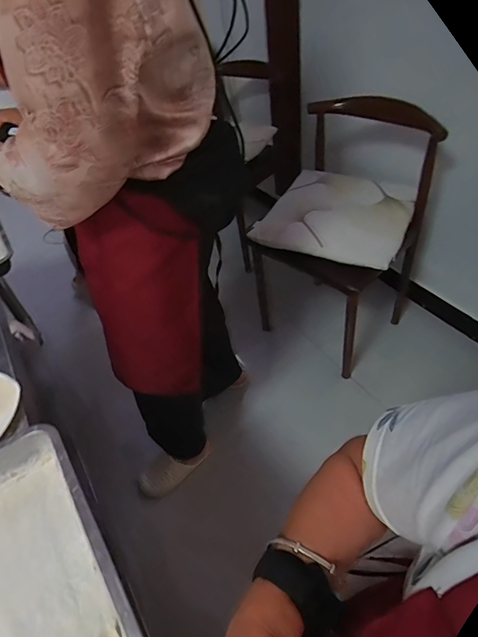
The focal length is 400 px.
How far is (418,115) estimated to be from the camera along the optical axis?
0.96 m

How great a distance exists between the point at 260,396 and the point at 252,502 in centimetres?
40.1

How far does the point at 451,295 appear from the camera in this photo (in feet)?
4.22

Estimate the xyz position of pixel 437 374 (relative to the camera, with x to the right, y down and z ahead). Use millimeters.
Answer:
(642, 182, 1306)

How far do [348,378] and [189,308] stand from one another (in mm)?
707

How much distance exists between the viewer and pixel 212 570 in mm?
1394

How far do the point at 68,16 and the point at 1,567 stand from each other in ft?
1.94

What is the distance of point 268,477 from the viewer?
4.656ft

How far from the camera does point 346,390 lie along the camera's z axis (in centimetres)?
126.3

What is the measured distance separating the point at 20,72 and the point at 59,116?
0.06m

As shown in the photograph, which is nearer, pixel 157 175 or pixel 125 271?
pixel 157 175

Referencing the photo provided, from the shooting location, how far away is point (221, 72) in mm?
1634

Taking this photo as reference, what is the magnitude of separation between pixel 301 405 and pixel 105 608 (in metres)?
0.96

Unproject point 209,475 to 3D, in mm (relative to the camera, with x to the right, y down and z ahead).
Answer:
(-105, 555, 1424)

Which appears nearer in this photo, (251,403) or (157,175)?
(157,175)

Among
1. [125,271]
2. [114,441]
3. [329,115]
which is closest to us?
[125,271]

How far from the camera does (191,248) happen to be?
0.66 m

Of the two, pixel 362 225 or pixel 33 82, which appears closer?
pixel 33 82

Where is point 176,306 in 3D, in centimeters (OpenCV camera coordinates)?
(-11.2, -2.2, 72.8)

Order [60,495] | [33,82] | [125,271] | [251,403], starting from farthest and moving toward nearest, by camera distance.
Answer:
1. [251,403]
2. [125,271]
3. [60,495]
4. [33,82]

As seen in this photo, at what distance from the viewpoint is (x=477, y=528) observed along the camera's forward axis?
0.24 m

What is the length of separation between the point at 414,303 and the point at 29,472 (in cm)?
130.9

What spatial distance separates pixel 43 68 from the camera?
1.292ft
